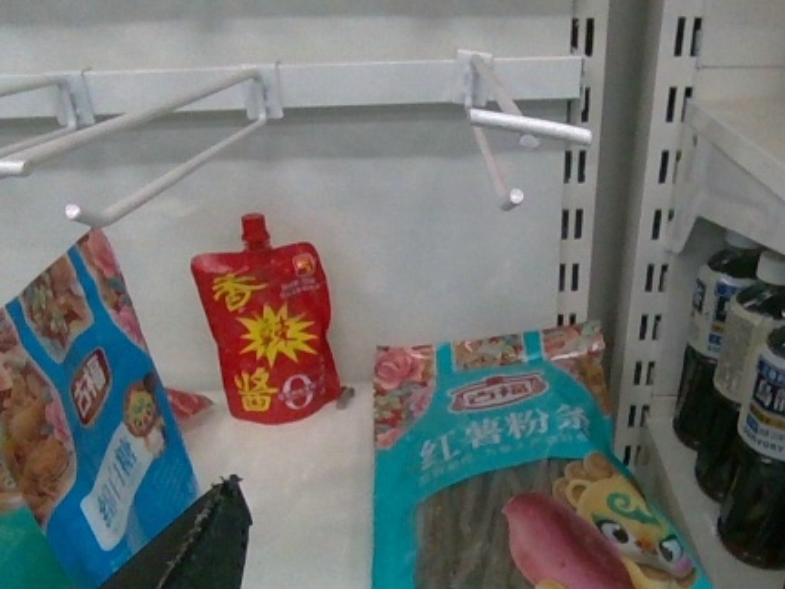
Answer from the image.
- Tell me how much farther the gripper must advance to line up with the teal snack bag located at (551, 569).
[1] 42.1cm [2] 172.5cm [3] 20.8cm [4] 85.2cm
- [3] 20.8cm
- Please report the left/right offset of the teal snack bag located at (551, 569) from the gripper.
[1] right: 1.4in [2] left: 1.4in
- [1] right: 1.4in
